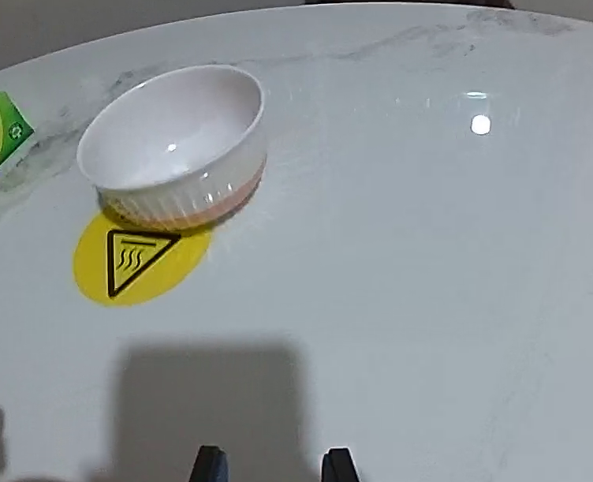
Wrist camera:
depth at point 285,393: 8.6 inches
point 486,310 vs point 133,252 farther: Point 133,252
point 235,431 compared to point 164,35, nearer: Point 235,431
point 431,323 depth (from camera): 9.0 inches
camera-to-point 520,125 distance: 12.3 inches
distance between point 285,393 and point 133,252: 5.4 inches
